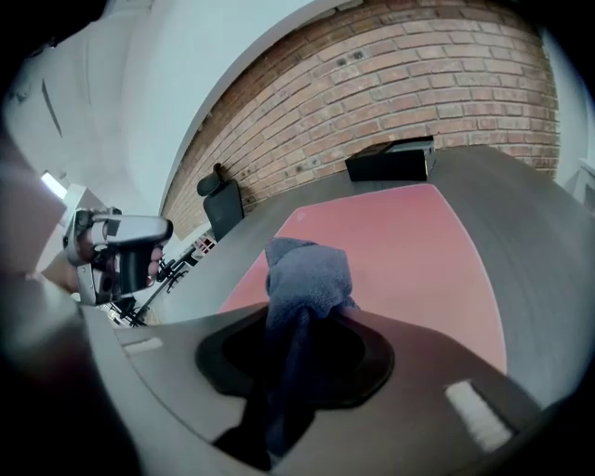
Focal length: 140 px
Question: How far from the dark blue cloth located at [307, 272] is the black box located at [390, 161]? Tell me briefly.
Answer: Roughly 39.9 centimeters in a straight line.

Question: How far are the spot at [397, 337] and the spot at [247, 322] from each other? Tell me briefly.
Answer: About 7.6 centimeters.

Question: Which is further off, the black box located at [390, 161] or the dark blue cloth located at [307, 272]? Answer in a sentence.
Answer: The black box sits farther back.

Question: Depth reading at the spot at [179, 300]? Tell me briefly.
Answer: Estimated at 33.9 centimeters.

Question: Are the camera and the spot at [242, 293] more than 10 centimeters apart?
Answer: yes

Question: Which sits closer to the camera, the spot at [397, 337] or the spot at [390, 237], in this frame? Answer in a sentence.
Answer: The spot at [397, 337] is nearer.

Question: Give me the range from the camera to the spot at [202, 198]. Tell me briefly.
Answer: Somewhere near 132.3 centimeters.

